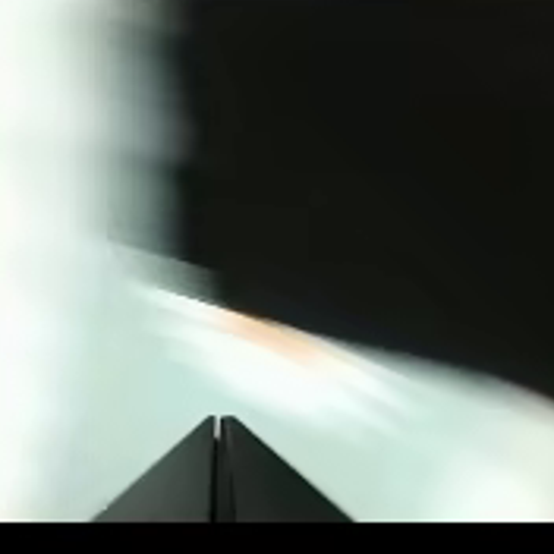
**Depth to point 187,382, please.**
Close to 19.4 in.

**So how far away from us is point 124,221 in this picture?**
Around 18.2 in.

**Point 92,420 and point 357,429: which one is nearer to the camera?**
I'd say point 357,429.

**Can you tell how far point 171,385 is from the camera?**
About 19.7 in.

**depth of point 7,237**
Roughly 20.0 in.

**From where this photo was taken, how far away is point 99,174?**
It's about 17.9 in away.

